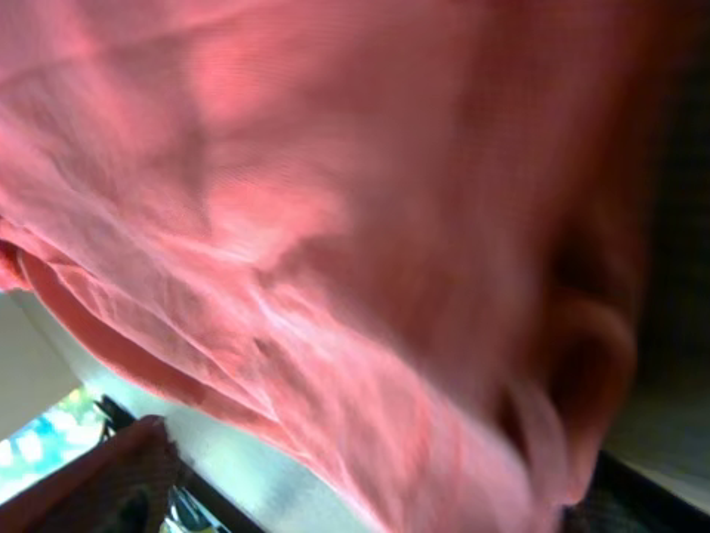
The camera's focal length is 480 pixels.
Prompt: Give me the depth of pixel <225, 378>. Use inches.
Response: ~6.9 inches

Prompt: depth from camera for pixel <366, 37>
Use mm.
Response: ~72 millimetres

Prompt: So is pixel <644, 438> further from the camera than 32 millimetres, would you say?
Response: Yes

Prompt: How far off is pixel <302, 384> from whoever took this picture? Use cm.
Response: ~13.5 centimetres

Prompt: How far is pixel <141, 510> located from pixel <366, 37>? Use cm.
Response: ~8.6 centimetres

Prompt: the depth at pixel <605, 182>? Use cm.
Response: ~6.2 centimetres

